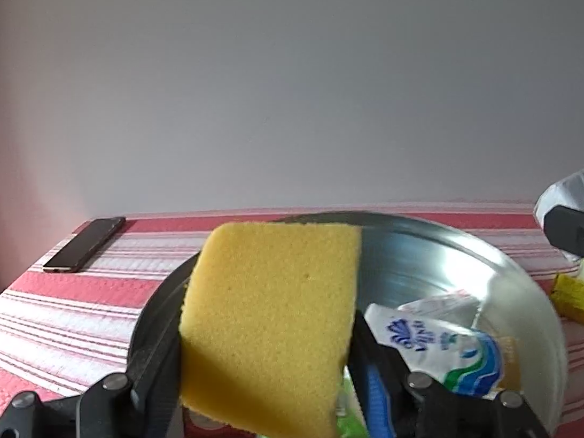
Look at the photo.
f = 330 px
Prompt: Hey, how wide's the yellow sponge at (271, 329)? I need it in inches. Digits only.
Response: 2.2

Prompt: Between the yellow sponge at (271, 329) and the round metal tray at (528, 297), which is nearer the lens?
Response: yellow sponge

Prompt: Which one is farther, camera-wise: the red-and-white striped cloth at (52, 340) or the phone at (85, 244)?
Response: phone

